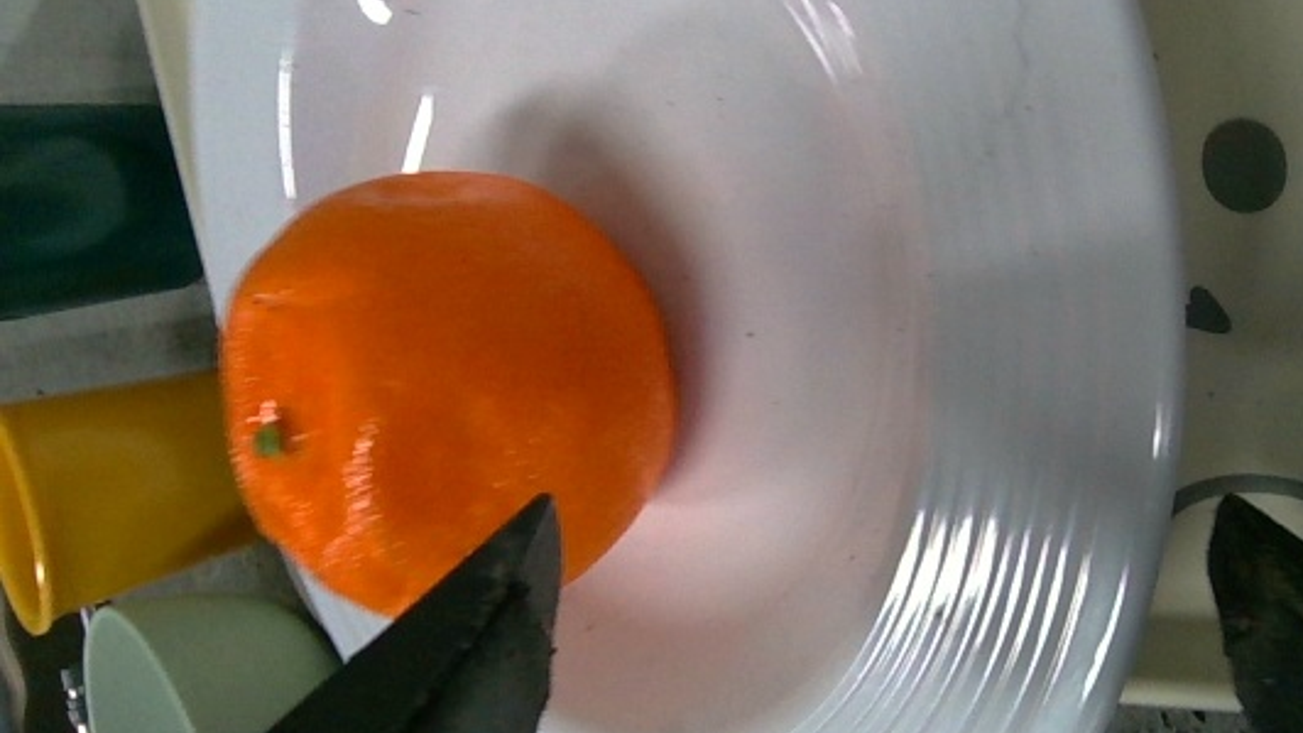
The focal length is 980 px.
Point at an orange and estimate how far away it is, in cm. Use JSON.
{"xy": [449, 351], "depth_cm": 13.6}
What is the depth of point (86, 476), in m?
0.280
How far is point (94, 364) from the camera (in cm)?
43.6
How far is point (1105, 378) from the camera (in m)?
0.094
